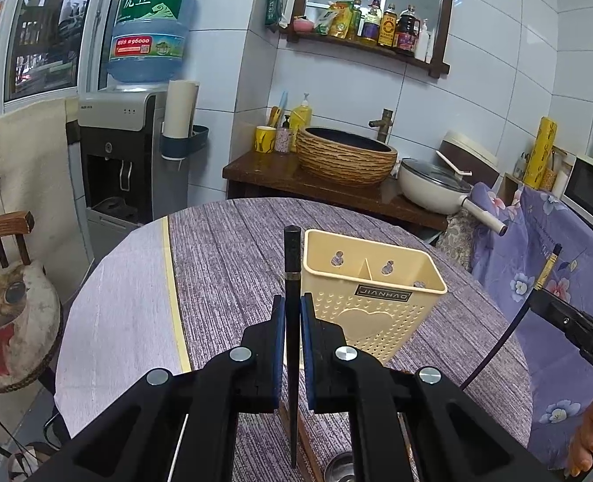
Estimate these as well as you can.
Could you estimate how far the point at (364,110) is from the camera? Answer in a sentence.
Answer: The point at (364,110) lies at roughly 109.4 cm from the camera.
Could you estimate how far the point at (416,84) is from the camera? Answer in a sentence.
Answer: The point at (416,84) lies at roughly 98.6 cm from the camera.
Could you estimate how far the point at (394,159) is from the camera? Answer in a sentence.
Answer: The point at (394,159) lies at roughly 87.9 cm from the camera.
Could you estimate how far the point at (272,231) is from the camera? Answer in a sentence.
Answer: The point at (272,231) lies at roughly 55.7 cm from the camera.
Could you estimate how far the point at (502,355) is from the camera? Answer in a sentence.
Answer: The point at (502,355) lies at roughly 34.3 cm from the camera.
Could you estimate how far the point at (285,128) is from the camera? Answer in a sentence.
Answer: The point at (285,128) lies at roughly 106.3 cm from the camera.
